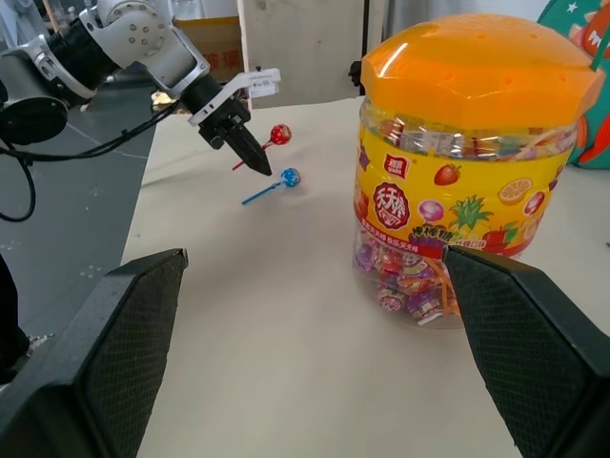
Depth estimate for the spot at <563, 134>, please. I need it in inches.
8.5 inches.
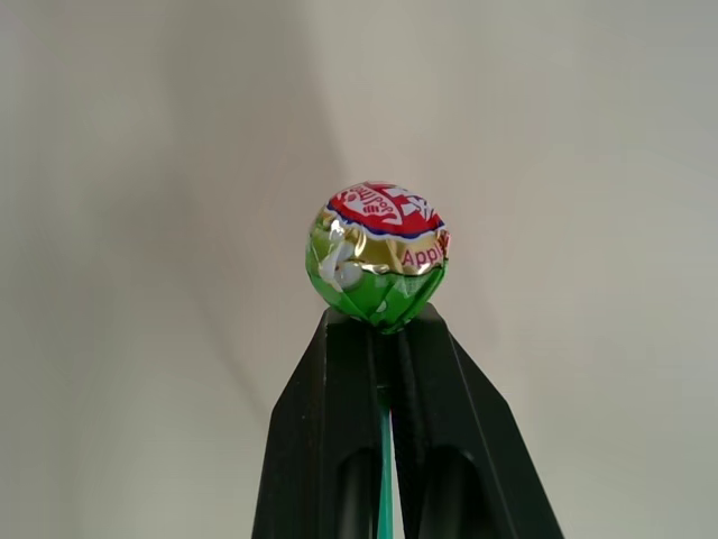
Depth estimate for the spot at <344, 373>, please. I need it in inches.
2.6 inches.
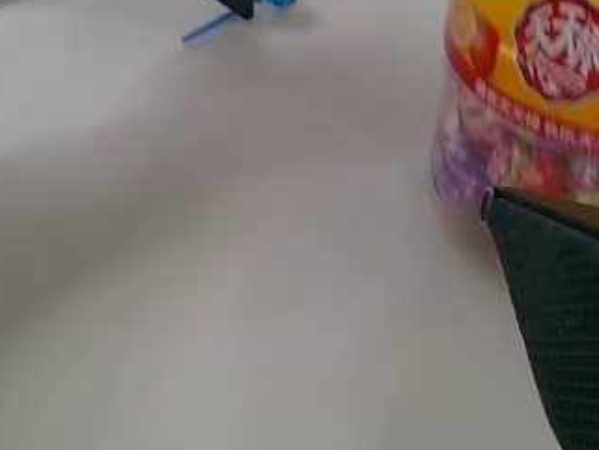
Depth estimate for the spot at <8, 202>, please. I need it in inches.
12.6 inches.
